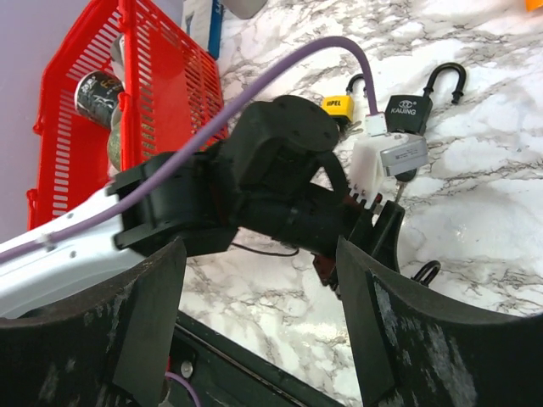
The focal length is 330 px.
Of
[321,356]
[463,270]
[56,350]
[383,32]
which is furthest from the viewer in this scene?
[383,32]

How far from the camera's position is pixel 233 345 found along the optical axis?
552 millimetres

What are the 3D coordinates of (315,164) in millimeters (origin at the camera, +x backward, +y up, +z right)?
(-235, 28, 29)

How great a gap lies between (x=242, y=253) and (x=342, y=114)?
28.2 cm

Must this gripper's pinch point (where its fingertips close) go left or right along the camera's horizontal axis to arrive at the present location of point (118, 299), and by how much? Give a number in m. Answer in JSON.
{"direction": "left", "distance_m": 0.034}

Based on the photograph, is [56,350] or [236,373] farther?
[236,373]

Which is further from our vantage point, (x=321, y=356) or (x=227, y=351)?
(x=227, y=351)

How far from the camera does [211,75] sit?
680mm

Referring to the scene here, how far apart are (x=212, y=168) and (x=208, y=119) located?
13.91 inches

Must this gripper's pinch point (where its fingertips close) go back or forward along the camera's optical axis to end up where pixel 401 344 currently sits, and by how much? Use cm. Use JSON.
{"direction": "back", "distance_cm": 7.5}

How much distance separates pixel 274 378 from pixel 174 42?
1.921 ft

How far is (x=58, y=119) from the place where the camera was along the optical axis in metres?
0.675

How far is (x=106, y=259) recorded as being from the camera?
9.60 inches

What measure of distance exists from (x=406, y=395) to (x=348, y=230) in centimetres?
22.7

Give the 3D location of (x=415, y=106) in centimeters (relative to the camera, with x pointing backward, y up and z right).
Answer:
(-41.3, 12.3, 17.6)

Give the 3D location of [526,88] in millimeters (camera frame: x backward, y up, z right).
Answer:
(-366, 130, 281)

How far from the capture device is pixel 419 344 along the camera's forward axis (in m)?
0.065

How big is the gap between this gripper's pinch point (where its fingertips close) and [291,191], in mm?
112

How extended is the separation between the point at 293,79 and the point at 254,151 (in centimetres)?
41.0

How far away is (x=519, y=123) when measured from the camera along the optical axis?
36.3 centimetres

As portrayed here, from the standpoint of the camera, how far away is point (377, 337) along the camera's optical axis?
0.091m

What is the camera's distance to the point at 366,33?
510 millimetres

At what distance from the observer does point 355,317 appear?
11.5 centimetres

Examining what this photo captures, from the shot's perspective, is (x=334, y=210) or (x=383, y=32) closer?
(x=334, y=210)

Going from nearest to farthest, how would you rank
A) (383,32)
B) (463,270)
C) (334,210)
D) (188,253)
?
(188,253) → (334,210) → (463,270) → (383,32)

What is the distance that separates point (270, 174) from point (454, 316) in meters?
0.185

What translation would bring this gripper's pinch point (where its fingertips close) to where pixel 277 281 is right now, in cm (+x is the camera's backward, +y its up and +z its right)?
(-37.3, -10.0, 1.1)
